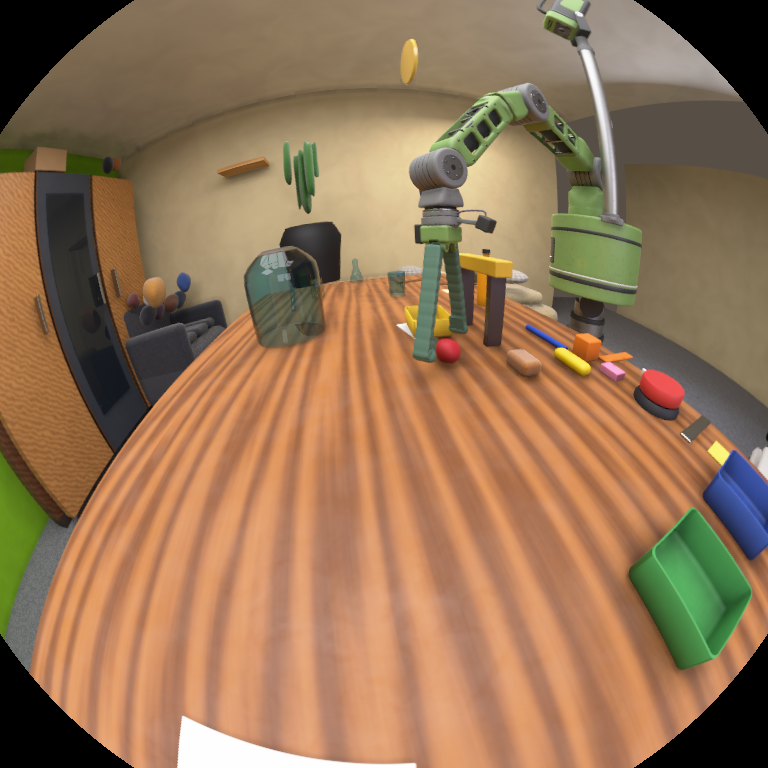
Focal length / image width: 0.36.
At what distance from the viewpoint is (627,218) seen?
2687 millimetres

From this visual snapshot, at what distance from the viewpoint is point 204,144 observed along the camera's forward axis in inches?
61.03

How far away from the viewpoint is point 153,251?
1956mm

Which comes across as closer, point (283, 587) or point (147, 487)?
point (283, 587)

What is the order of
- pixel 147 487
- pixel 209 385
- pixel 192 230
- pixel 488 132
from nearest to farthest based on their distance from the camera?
pixel 147 487
pixel 488 132
pixel 209 385
pixel 192 230

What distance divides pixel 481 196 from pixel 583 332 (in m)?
2.354

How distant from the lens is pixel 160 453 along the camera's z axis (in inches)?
13.30

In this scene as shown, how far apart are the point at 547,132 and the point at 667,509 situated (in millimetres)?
836

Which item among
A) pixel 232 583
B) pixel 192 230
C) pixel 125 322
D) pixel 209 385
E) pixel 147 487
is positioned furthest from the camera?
pixel 192 230

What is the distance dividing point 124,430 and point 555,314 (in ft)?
12.698

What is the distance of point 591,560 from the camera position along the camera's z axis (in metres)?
0.169

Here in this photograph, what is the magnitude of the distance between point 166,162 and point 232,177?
0.883 m

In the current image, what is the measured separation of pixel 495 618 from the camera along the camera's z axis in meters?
0.150

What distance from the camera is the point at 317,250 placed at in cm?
157.5

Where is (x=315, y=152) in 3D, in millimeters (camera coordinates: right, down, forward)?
(-478, -1616, 1409)

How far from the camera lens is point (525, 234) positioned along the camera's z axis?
100.62 inches

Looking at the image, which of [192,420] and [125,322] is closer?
[192,420]

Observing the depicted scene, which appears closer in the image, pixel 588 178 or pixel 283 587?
pixel 283 587

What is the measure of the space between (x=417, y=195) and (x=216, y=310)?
229.8 cm

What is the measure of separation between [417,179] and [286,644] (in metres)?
0.611

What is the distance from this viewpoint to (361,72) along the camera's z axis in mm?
1270

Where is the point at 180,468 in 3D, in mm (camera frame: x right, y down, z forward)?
(-296, 123, 312)

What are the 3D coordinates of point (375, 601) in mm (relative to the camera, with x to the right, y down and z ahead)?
(-7, 178, 177)
